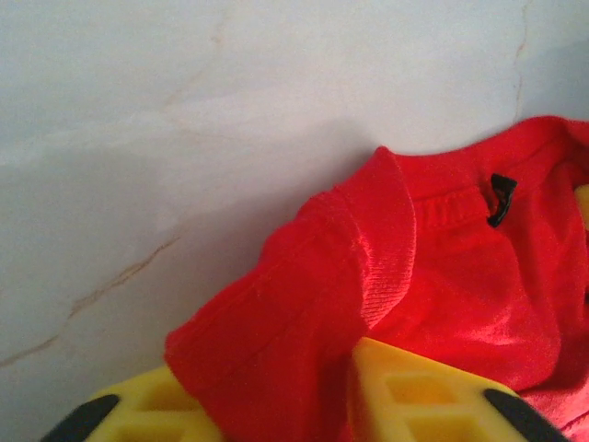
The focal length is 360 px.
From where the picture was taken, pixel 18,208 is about 6.7 centimetres away.
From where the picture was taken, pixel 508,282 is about 11.8 centimetres away.
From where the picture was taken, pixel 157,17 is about 7.7 centimetres away.
